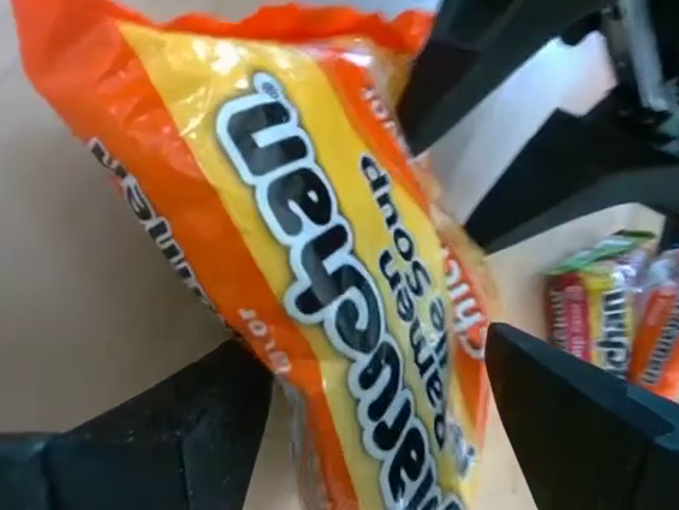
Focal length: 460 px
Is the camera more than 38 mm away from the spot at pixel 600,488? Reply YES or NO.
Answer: YES
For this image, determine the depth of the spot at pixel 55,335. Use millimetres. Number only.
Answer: 83
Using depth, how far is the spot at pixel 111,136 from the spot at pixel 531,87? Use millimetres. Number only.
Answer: 219
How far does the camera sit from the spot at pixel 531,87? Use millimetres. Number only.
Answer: 228
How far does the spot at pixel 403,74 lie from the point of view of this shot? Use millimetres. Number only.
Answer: 125
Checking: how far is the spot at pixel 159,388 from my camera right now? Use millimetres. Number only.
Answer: 71
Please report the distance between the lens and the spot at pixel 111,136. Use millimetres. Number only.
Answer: 62
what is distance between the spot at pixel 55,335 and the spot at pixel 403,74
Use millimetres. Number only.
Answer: 103
